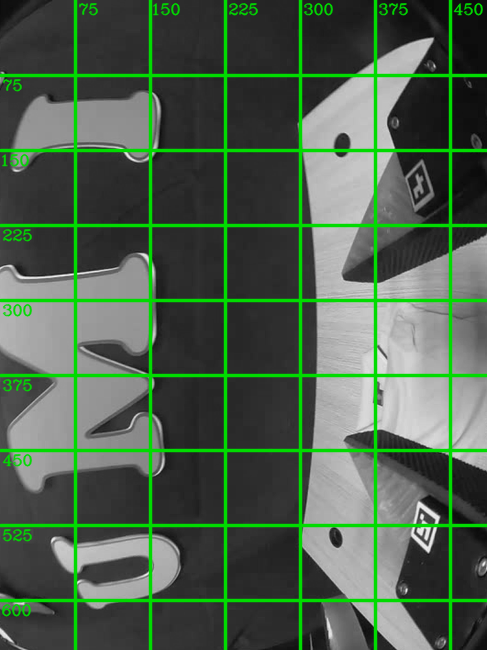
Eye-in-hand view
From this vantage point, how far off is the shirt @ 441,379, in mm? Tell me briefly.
The camera is separated from the shirt @ 441,379 by 303 millimeters.
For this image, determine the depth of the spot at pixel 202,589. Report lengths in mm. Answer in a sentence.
The distance from the camera to the spot at pixel 202,589 comes out to 458 millimeters.
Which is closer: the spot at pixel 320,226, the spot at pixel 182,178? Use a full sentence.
Checking the spot at pixel 320,226 against the spot at pixel 182,178, the one with less depth is the spot at pixel 182,178.
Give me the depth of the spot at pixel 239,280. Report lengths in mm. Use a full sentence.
From the lens, the spot at pixel 239,280 is about 491 millimeters away.
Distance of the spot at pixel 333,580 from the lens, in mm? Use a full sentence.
The spot at pixel 333,580 has a depth from the camera of 455 millimeters.
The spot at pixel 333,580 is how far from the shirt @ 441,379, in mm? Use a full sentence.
The straight-line distance between the shirt @ 441,379 and the spot at pixel 333,580 is 535 millimeters.
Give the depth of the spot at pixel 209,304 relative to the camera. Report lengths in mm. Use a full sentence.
Along the camera's viewing axis, the spot at pixel 209,304 is 463 millimeters out.
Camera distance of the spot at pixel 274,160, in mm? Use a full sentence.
The spot at pixel 274,160 appears at a camera distance of 528 millimeters.
